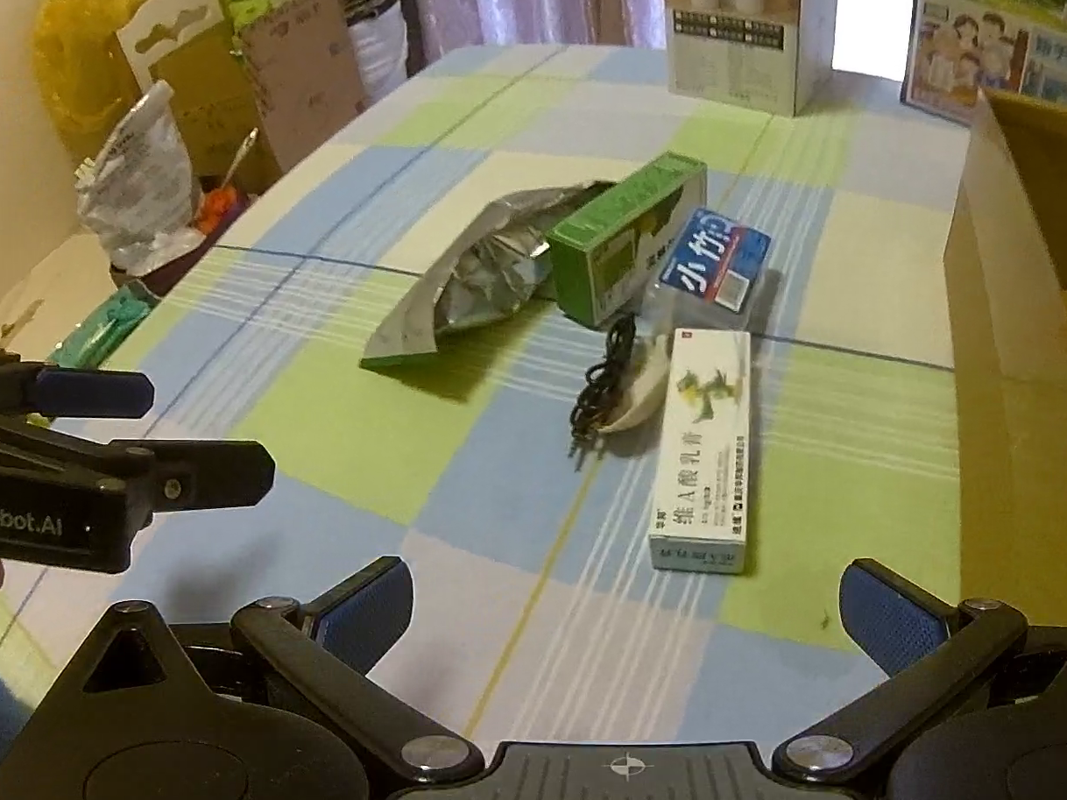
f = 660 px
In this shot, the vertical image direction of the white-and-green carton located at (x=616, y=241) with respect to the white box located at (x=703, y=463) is up.
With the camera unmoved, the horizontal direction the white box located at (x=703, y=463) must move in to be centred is left.
